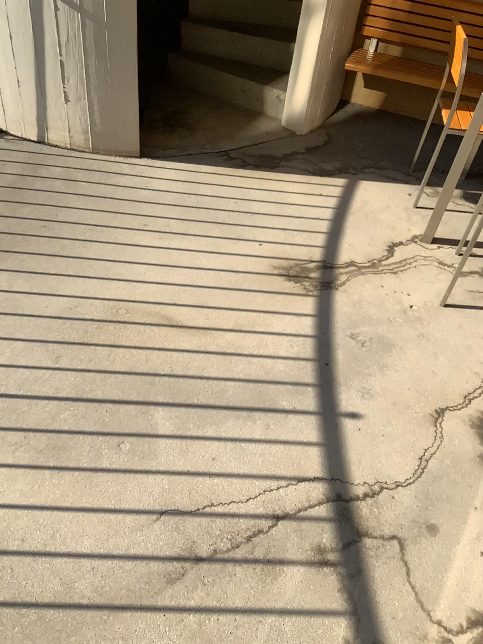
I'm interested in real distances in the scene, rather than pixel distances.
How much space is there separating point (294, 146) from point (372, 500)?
2.41 metres

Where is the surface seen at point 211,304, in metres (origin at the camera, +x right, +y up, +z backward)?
(-0.13, 0.06, -2.20)

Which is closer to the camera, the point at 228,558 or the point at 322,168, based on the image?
the point at 228,558

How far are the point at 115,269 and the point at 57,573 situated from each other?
1256 millimetres

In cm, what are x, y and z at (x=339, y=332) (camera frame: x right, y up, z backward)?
(39, -5, -216)

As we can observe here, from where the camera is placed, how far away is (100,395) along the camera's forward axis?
5.91 ft

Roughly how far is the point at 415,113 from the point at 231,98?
52.0 inches

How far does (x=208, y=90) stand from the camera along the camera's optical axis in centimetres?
377

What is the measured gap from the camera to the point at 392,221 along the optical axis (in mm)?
2840

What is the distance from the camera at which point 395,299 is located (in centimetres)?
236

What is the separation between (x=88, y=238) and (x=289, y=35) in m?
2.29

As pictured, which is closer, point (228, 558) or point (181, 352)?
point (228, 558)

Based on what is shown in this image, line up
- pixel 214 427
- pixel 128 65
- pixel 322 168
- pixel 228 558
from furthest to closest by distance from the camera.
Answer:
1. pixel 322 168
2. pixel 128 65
3. pixel 214 427
4. pixel 228 558

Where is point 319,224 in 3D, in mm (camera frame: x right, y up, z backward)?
(390, 489, -2734)

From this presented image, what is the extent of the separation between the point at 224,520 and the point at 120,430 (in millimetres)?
439

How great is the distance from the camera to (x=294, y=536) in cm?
152

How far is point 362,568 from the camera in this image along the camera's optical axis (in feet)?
4.84

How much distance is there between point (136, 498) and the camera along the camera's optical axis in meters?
1.54

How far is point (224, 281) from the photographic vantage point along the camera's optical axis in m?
2.31

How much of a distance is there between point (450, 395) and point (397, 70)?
2.41 meters

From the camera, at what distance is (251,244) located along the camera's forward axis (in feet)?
8.33

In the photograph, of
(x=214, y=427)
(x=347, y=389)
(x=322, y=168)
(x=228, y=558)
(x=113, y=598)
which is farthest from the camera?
(x=322, y=168)

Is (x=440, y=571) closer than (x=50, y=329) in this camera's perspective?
Yes
